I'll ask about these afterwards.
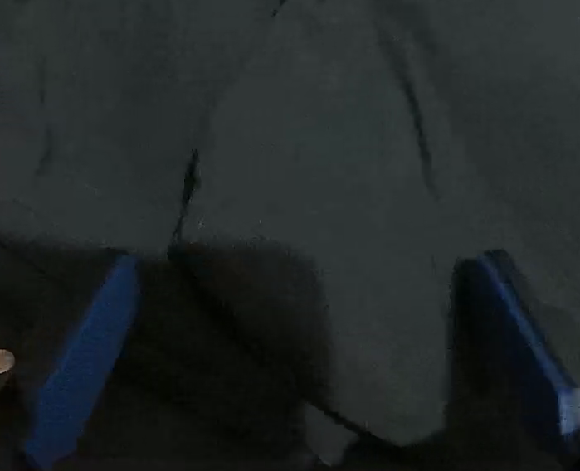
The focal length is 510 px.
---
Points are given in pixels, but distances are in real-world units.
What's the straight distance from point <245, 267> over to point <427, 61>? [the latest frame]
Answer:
0.07 metres
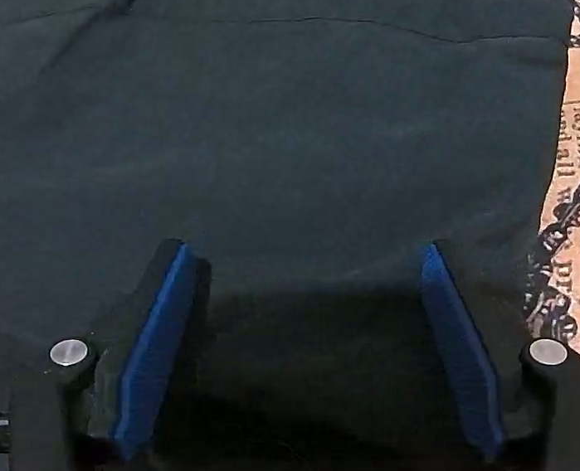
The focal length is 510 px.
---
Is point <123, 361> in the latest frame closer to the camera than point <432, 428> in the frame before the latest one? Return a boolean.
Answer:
true
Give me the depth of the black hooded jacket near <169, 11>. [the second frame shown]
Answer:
0.18 metres
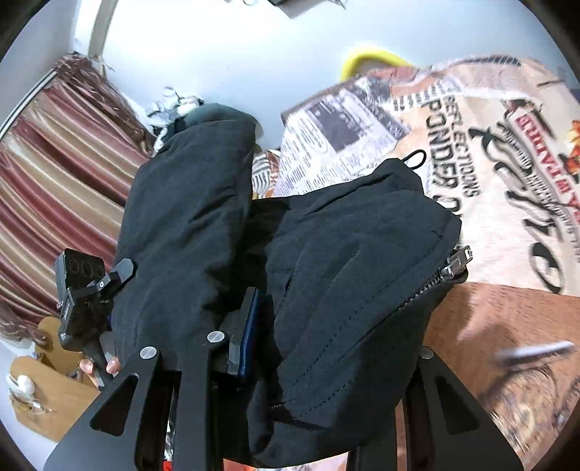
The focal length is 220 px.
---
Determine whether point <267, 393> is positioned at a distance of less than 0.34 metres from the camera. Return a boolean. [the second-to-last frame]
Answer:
true
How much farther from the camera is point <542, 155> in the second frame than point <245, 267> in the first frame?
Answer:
0.04 metres
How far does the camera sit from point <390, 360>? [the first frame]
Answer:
0.11 metres
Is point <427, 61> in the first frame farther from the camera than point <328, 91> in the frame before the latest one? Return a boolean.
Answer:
false
